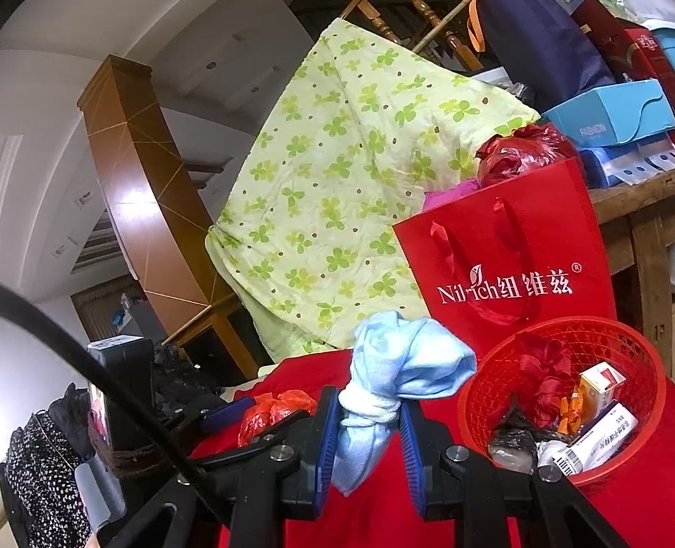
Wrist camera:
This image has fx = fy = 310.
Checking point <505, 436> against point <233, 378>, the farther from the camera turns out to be point <233, 378>.
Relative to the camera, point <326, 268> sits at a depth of 1.32 metres.
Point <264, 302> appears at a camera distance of 1.32 metres.
